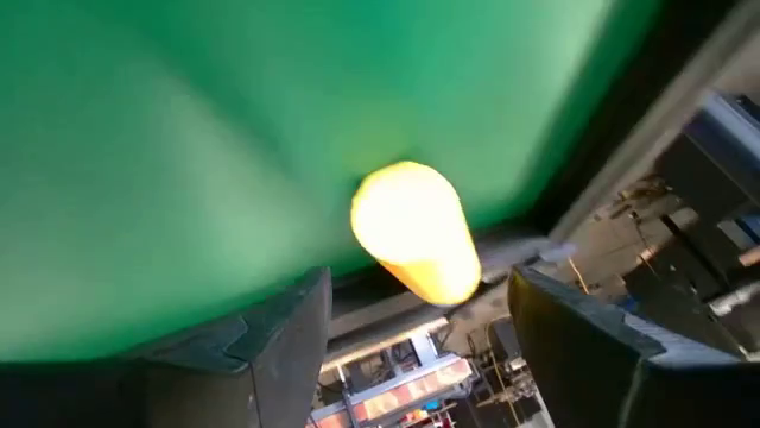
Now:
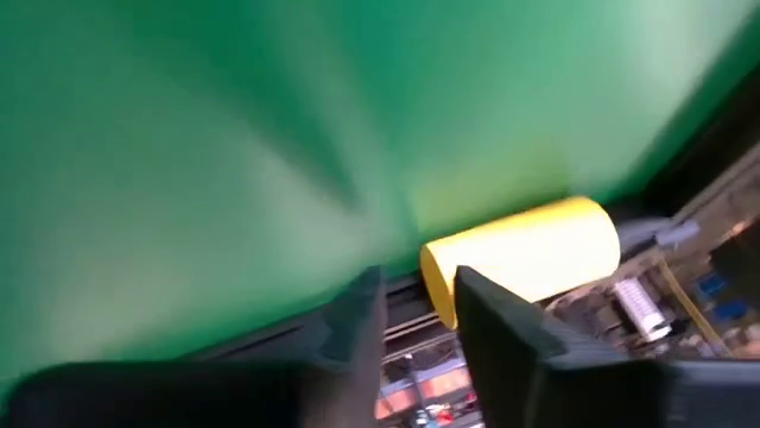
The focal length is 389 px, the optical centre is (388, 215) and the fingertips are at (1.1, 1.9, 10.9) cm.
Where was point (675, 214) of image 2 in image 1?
[550, 232]
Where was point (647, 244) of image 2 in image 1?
[533, 260]
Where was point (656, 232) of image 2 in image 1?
[538, 249]
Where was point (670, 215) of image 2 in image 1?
[547, 233]
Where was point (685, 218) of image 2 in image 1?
[563, 238]
